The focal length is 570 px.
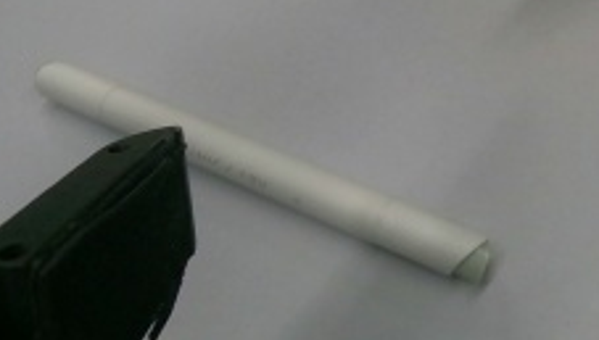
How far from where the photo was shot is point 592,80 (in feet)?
0.54

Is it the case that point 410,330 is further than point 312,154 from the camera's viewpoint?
No

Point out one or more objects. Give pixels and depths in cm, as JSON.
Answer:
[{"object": "white pen", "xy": [267, 177], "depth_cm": 15.8}]

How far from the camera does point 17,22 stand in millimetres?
215

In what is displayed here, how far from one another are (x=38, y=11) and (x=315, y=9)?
10.0 centimetres

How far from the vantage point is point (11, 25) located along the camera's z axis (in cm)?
21.5

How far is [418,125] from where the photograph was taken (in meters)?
0.17

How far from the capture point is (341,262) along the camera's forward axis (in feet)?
0.51

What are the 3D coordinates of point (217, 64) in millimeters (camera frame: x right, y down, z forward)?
(-26, -35, 192)

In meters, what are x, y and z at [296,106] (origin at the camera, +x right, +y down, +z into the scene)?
(0.000, -0.020, 0.179)

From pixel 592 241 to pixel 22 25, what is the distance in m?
0.20

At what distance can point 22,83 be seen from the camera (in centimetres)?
20.1

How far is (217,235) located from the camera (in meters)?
0.16

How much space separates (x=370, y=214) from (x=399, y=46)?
65 mm

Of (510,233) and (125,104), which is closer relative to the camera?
(510,233)

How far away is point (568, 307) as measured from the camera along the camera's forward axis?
13.8cm

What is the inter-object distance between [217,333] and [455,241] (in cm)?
6.3
